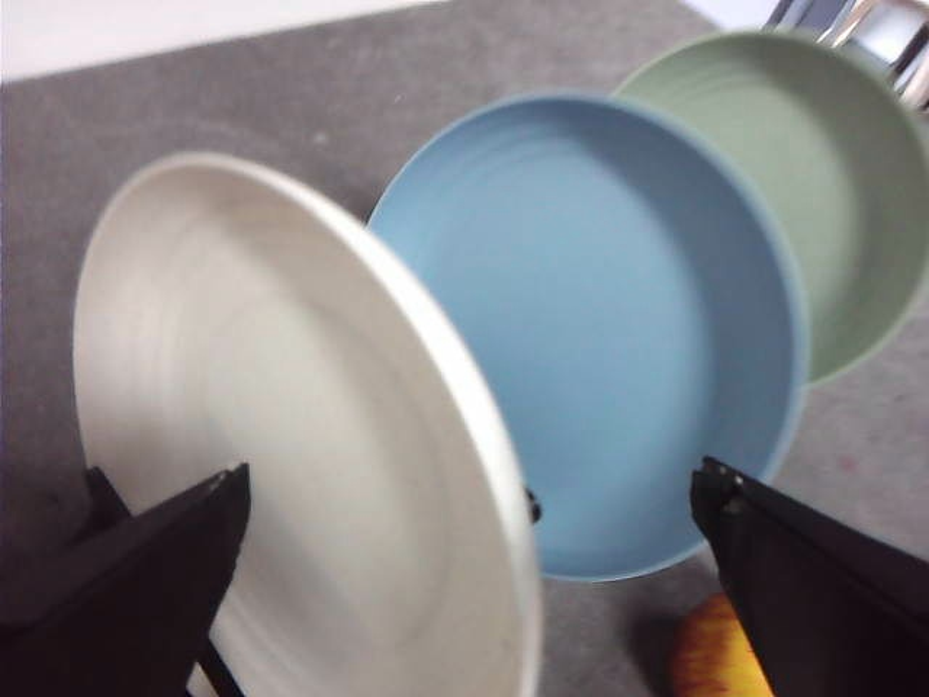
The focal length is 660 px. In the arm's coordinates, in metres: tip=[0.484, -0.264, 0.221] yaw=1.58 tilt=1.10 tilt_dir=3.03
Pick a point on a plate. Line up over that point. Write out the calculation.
Plate: at (275, 436)
Going straight down, the gripper lands at: (411, 655)
Error right in the picture ≈ -0.050 m
Error up in the picture ≈ 0.067 m
Picture right, in the arm's axes = (cos(yaw), sin(yaw)) = (cos(1.58), sin(1.58)) = (-0.009, 1.000)
Picture up, in the arm's axes = (-sin(yaw), cos(yaw)) = (-1.000, -0.009)
Move = error right × picture right + error up × picture up = -0.050 × (-0.009, 1.000) + 0.067 × (-1.000, -0.009) = (-0.067, -0.051) m
Goal = tip + move = (0.484, -0.264) + (-0.067, -0.051) = (0.417, -0.315) m
Length of the move = √((-0.067)² + (-0.051)²) = 0.084 m
Lined up before the move (within 0.02 m)? 0.084 ≥ 0.02, so no
